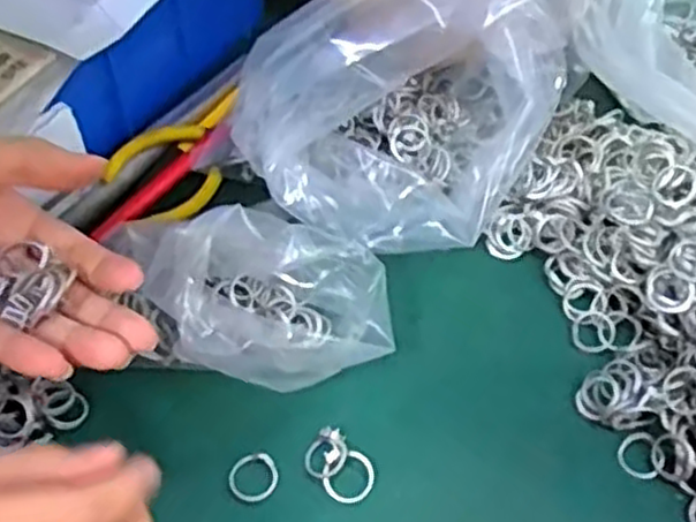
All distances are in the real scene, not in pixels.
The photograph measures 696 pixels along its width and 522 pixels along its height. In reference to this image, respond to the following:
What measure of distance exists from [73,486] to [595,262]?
0.915ft

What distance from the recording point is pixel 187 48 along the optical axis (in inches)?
19.70

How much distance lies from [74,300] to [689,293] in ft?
0.895

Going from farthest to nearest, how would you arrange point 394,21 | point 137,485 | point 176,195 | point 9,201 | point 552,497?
point 176,195
point 394,21
point 552,497
point 9,201
point 137,485

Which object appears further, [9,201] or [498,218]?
[498,218]

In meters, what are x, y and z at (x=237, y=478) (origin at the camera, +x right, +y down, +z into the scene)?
(-0.049, 0.098, 0.380)

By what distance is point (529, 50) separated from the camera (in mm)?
427

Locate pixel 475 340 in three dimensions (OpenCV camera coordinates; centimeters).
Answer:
(6.5, 4.0, 42.8)

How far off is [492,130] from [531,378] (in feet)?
0.435

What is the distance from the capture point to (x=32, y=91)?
15.46 inches

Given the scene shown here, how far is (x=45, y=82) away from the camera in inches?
15.60

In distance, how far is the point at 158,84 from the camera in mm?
493

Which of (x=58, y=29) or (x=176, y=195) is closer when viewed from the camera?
(x=58, y=29)

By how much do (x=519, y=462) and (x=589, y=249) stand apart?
119mm

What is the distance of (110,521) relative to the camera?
27.3 cm

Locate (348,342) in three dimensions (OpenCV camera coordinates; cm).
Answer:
(0.0, 4.0, 41.1)

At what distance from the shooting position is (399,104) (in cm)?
48.2

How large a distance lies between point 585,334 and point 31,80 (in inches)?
11.53

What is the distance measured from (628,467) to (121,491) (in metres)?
0.233

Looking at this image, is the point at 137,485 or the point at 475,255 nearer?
the point at 137,485

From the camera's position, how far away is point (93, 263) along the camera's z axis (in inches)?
13.11

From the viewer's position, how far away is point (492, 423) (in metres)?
0.403

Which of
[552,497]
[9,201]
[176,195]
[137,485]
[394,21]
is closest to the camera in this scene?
[137,485]
